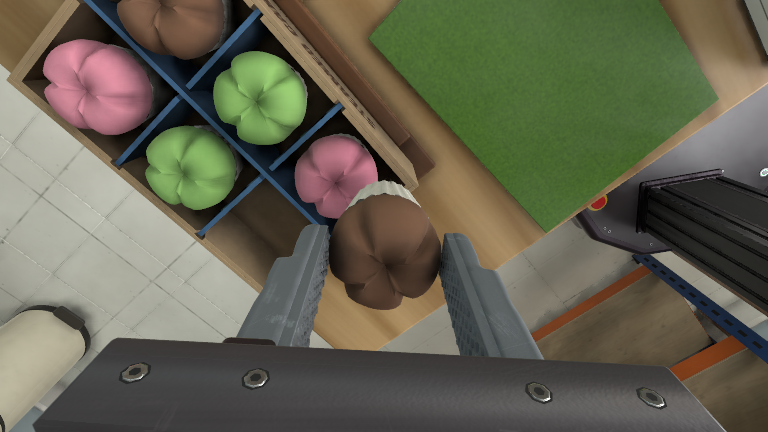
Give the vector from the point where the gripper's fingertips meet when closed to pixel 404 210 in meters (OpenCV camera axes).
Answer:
(0.008, -0.017, -0.013)

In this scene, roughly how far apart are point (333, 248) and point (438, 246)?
44mm

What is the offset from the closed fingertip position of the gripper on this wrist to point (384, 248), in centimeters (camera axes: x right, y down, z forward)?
(0.0, -0.2, -1.7)

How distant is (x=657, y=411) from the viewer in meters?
0.066

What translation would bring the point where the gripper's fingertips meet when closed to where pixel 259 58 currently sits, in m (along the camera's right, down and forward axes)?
(-0.066, -0.097, 0.035)

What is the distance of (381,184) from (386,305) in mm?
62

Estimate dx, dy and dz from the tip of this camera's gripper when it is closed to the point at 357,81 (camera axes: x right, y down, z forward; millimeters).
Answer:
(-18, -102, 84)

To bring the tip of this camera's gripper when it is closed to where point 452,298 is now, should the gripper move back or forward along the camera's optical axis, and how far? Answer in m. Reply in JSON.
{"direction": "back", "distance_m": 0.027}

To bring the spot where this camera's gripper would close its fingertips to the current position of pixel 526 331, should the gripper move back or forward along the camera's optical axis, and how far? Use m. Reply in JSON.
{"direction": "back", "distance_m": 0.060}

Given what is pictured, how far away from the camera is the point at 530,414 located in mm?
64

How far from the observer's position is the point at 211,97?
0.785 ft

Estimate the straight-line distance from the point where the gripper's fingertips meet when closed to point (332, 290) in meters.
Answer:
0.185

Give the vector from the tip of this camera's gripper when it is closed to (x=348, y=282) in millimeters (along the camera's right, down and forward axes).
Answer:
(-15, 13, -10)

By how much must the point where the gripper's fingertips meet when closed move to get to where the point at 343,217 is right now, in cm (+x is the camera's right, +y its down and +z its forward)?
(-1.7, -1.4, -0.6)

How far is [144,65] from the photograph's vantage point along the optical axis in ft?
0.726

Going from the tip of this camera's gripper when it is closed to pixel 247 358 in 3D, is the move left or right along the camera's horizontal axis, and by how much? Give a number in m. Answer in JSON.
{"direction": "left", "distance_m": 0.026}

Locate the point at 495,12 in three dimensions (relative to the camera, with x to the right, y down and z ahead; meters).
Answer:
(0.073, -0.133, 0.247)

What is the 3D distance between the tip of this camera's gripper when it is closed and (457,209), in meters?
0.155

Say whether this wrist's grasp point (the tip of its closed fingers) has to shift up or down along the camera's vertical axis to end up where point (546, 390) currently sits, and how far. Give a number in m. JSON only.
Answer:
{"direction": "down", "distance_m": 0.017}

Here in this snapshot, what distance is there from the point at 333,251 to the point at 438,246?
44 millimetres
